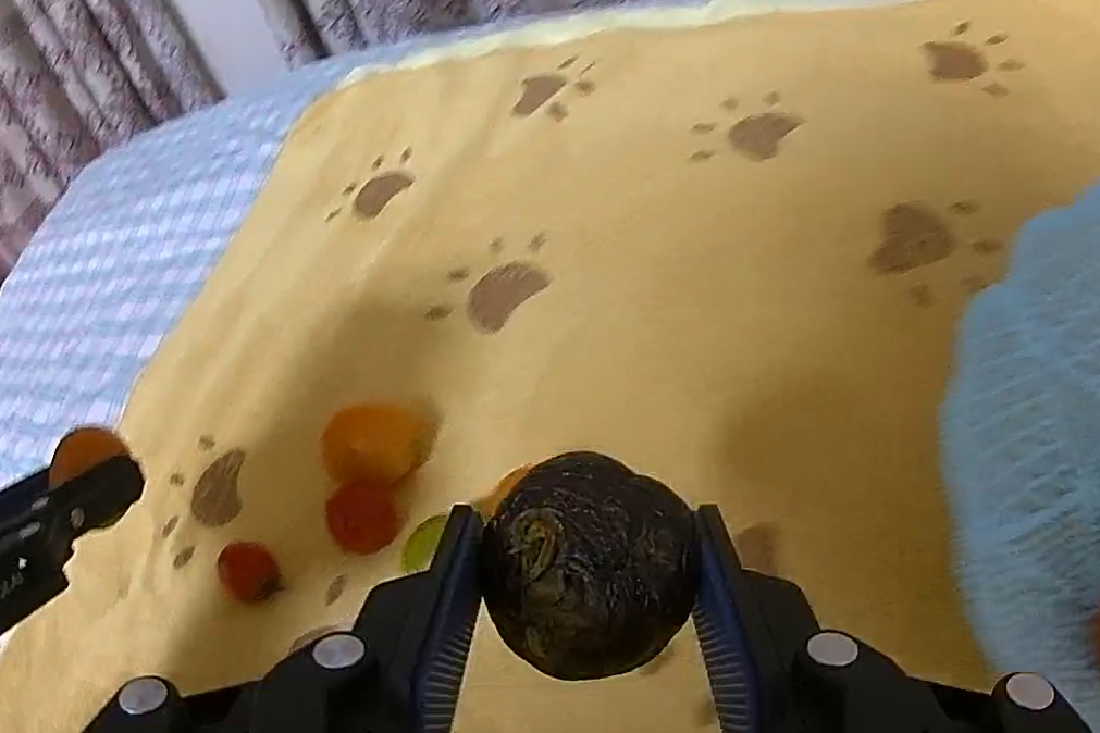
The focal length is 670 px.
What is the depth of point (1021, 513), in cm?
16.3
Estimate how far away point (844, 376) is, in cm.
23.1
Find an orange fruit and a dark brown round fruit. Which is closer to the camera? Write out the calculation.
Orange fruit: at (371, 443), depth ≈ 25.4 cm
Dark brown round fruit: at (589, 550), depth ≈ 10.3 cm
Compare the depths: 10.3 < 25.4
Closer to the camera: dark brown round fruit
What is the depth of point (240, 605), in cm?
24.8
